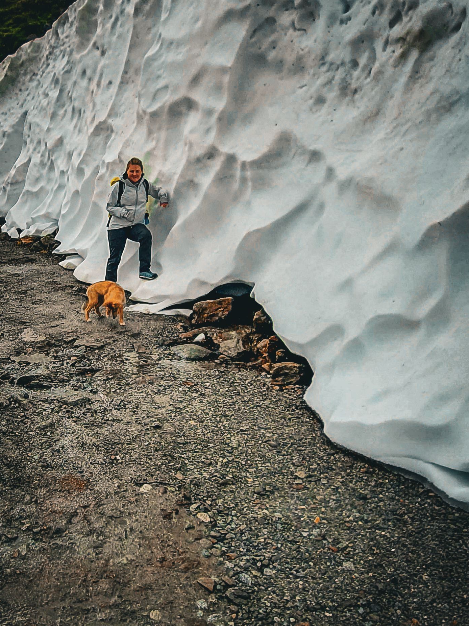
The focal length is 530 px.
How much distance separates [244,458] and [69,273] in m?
4.37

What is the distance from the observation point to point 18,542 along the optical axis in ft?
7.02

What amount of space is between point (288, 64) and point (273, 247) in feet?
5.27

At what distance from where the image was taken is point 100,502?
2.39 meters

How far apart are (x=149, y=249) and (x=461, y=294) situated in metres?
3.27

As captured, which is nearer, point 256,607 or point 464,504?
point 256,607

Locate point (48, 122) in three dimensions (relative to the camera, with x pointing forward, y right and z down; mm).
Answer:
(8772, -3089, -3158)

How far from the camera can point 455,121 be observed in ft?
10.1

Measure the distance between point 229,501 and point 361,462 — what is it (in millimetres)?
718

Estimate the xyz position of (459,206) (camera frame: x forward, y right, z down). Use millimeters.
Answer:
(2875, 1209, -573)

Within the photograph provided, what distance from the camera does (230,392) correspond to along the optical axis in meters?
3.40

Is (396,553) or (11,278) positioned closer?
(396,553)

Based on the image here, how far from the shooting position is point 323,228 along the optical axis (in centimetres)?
383

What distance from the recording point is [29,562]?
205 cm

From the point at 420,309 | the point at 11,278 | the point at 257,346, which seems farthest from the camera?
the point at 11,278

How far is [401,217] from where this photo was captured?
3220 millimetres

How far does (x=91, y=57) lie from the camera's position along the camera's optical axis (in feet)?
25.1

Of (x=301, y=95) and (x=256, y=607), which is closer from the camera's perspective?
(x=256, y=607)

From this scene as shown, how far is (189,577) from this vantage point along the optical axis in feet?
6.64

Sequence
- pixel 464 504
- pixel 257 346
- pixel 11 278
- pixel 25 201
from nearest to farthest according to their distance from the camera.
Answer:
1. pixel 464 504
2. pixel 257 346
3. pixel 11 278
4. pixel 25 201

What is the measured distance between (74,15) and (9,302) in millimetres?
5274

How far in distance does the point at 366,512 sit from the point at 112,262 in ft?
12.3

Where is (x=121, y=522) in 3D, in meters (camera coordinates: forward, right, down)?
(2.28, -0.49, 0.90)
